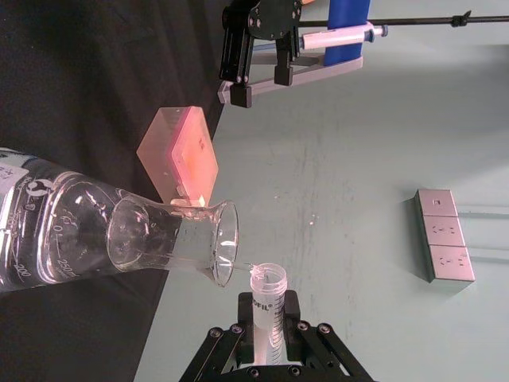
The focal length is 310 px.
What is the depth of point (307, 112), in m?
1.10
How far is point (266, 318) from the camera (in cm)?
14.9
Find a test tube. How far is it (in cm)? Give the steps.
Pixel: (269, 284)
Opposite edges: (253, 314), (282, 314)
Size in pixels = 282 - 253 = 29 px
Real size ~ 1.4 cm
Distance = focal length * real size / size in pixels = 310 * 1.4 / 29 = 15.0 cm
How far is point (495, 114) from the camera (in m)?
1.03
